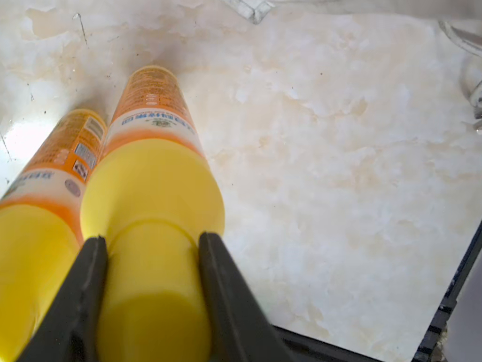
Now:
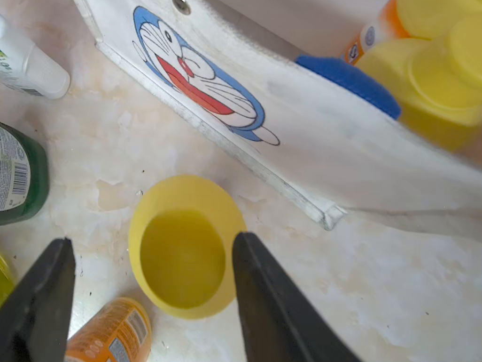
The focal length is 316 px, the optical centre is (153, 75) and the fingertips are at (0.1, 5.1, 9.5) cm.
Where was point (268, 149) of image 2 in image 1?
out of view
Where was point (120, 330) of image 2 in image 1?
[81, 136]
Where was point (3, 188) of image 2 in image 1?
out of view
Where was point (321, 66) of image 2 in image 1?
out of view
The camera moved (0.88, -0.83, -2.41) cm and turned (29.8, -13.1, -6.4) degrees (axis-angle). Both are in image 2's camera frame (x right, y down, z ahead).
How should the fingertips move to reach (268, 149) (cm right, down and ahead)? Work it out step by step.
Match in image 1: out of view, so can't triangulate
Estimated depth ≈ 26.3 cm
Right of the camera ≈ 9.6 cm
Down from the camera ≈ 5.8 cm
From the fingertips = (right, down, depth) − fingertips = (9.6, 5.8, 26.3) − (0.1, 5.1, 9.5) = (9.5, 0.7, 16.8) cm
Between the fingers? no
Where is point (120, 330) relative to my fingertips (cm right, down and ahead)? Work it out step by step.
Match in image 1: (81, 136)
Lens distortion: small
Corrected for the turn = (81, 136) rotated by (-29.8, 13.1, 6.4) degrees = (128, 334)
Shift in x = 128 − 120 = 8 px, too small to triangulate
Estimated depth ≈ 22.7 cm
Right of the camera ≈ -2.4 cm
Down from the camera ≈ 17.1 cm
From the fingertips = (right, down, depth) − fingertips = (-2.4, 17.1, 22.7) − (0.1, 5.1, 9.5) = (-2.5, 12.0, 13.2) cm
Between the fingers? no
